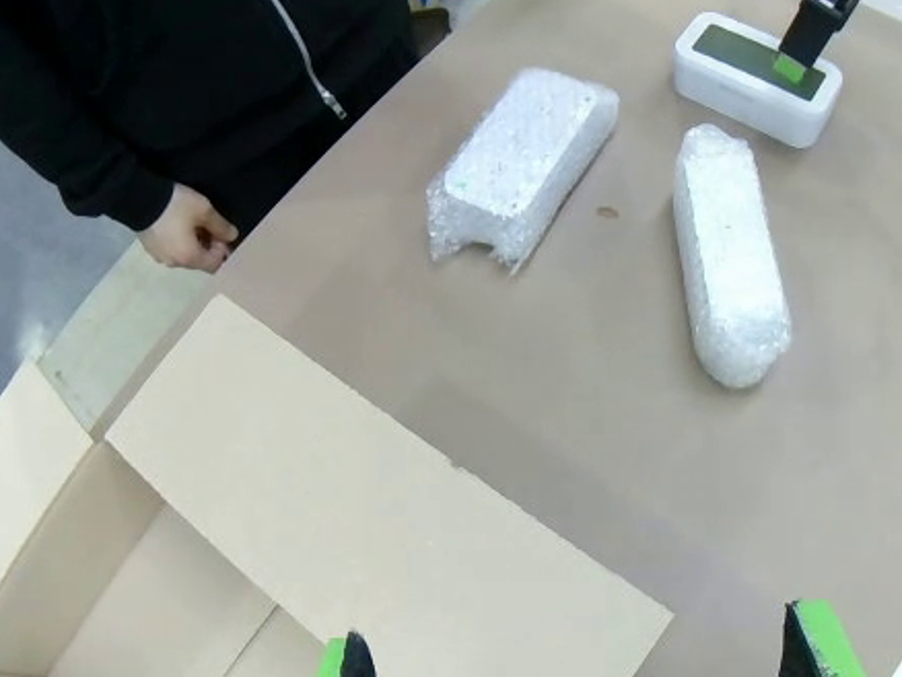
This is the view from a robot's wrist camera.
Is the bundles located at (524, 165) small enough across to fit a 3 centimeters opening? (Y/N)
N

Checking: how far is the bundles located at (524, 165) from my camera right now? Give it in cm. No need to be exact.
Roughly 52 centimeters.

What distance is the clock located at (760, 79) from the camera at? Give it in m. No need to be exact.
Close to 0.53 meters.

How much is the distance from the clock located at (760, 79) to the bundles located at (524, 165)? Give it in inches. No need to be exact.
I get 8 inches.

